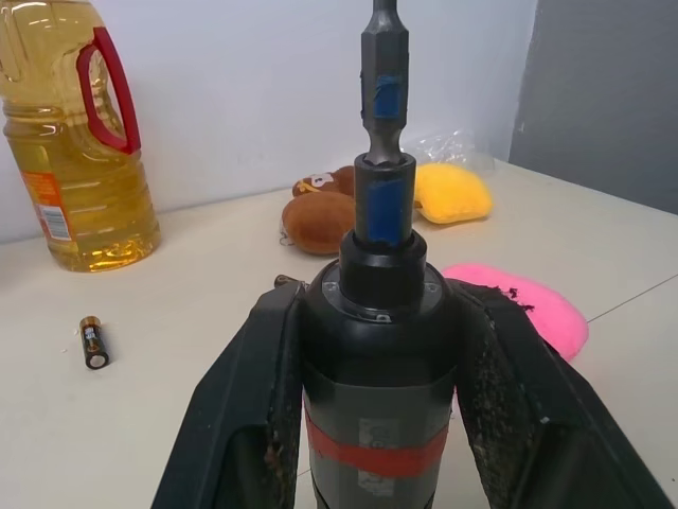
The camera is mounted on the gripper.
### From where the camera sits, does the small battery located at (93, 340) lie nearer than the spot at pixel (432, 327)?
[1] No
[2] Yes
1

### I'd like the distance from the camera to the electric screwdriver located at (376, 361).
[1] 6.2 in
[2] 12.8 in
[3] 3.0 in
3

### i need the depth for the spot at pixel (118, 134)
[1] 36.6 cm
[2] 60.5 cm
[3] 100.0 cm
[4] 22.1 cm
1

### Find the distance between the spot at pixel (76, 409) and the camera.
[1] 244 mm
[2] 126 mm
1

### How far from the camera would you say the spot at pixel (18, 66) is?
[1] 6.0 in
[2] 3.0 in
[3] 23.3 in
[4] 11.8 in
4

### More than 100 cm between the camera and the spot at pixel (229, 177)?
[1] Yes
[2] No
2

